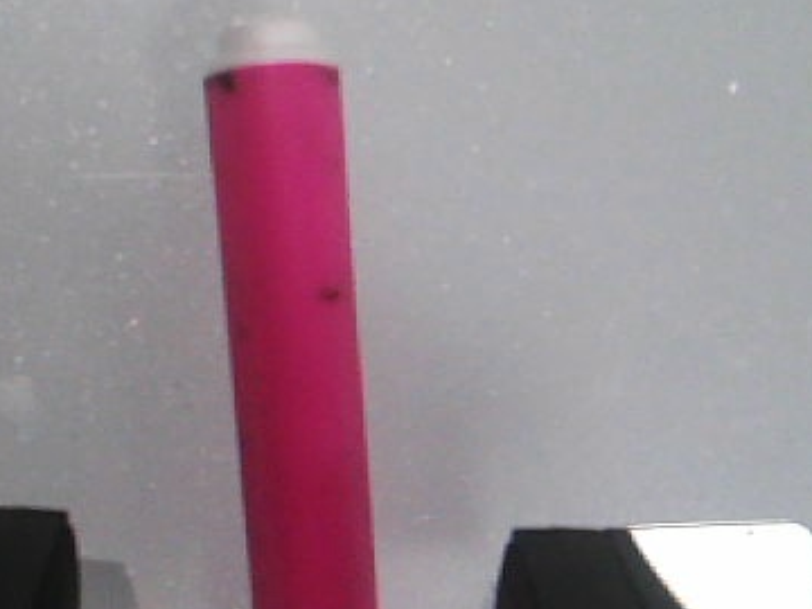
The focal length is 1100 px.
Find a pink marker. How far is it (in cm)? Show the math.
Position in the image: (274, 98)
Endpoints: (245, 483), (366, 472)
Size in pixels = √((366 - 245)² + (483 - 472)²) = 121 px
True size ≈ 1.4 cm
Distance from the camera = focal length · true size / size in pixels = 1100 · 1.4 / 121 = 12.7 cm
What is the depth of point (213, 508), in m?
0.141
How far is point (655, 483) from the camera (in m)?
0.144
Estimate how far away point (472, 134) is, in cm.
13.9
